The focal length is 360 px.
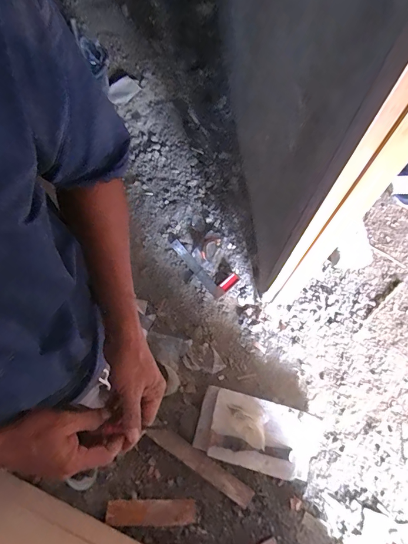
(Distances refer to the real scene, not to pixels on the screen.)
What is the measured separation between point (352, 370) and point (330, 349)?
10.4cm

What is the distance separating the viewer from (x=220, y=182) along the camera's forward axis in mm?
1523

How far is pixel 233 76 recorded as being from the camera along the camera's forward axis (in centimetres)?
154.2

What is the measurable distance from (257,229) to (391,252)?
22.66 inches

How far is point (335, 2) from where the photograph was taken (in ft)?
1.807

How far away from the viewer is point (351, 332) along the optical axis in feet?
4.392

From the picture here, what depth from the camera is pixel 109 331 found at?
46.4 centimetres

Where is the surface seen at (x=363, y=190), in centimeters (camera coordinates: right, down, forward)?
(36.3, -18.6, 81.8)

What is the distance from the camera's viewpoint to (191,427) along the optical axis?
4.023 ft

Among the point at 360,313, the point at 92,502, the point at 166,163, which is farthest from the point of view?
the point at 166,163

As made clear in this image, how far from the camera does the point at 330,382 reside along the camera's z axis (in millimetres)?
1274

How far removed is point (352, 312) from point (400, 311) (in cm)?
18.3

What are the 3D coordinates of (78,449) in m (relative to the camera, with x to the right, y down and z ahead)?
(-0.146, 0.206, 0.416)

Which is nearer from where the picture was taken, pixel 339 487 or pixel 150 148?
pixel 339 487

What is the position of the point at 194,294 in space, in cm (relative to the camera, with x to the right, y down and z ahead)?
(-3.8, 8.8, 139.7)

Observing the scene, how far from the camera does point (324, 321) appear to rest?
1338 millimetres

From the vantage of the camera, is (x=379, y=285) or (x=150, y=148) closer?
(x=379, y=285)

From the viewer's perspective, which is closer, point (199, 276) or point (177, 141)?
point (199, 276)

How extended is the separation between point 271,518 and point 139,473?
443 millimetres

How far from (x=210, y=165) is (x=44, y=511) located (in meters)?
1.363

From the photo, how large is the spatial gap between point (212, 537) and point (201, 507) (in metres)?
0.086

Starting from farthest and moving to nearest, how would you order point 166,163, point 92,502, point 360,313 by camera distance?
1. point 166,163
2. point 360,313
3. point 92,502

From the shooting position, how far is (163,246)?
4.786 feet
